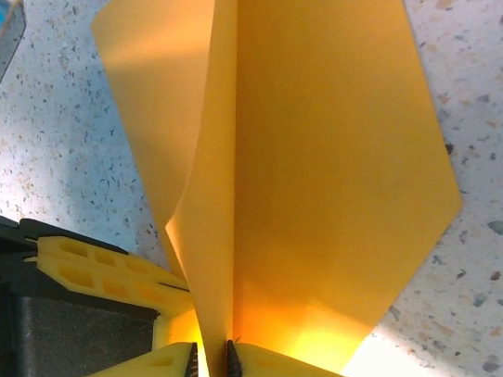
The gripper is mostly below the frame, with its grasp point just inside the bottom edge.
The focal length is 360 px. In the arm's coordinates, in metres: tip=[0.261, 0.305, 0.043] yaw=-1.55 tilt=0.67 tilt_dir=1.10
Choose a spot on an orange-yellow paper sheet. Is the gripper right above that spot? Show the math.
Orange-yellow paper sheet: at (278, 119)
Where the gripper would land: (215, 358)
Error right in the image: about 0.003 m
Error up in the image: about 0.063 m
Image right, in the arm's axes = (cos(yaw), sin(yaw)) = (cos(-1.55), sin(-1.55)) = (0.021, -1.000)
Image up, in the arm's axes = (-sin(yaw), cos(yaw)) = (1.000, 0.021)
Move = error right * image right + error up * image up = 0.003 * (0.021, -1.000) + 0.063 * (1.000, 0.021) = (0.063, -0.002) m
Goal = tip + move = (0.261, 0.305) + (0.063, -0.002) = (0.324, 0.303) m
Length of the move = sqrt(0.063^2 + (-0.002)^2) = 0.063 m
Lined up (within 0.02 m)? 0.063 >= 0.02, so no
